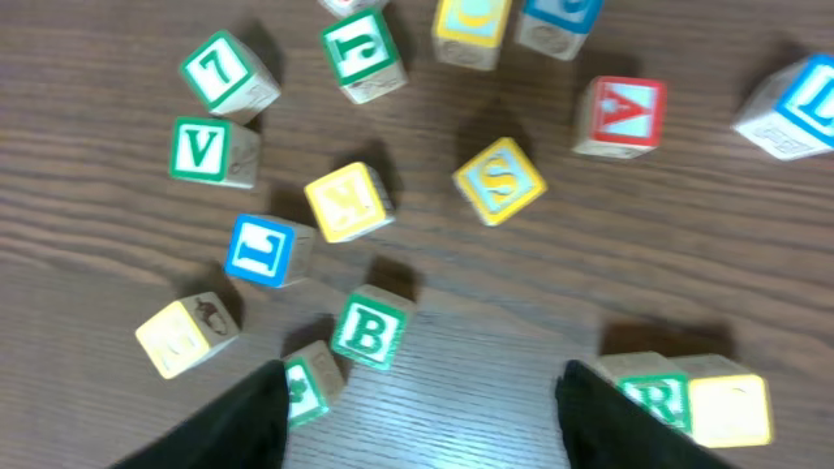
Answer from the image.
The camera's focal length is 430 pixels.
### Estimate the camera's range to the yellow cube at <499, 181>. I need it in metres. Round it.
0.19 m.

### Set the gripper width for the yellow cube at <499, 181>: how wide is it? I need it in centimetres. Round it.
3 cm.

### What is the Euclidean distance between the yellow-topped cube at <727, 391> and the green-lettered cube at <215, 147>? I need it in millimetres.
258 mm.

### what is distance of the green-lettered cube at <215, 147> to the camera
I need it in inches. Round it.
8 in.

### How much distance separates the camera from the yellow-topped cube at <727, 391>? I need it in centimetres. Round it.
18 cm.

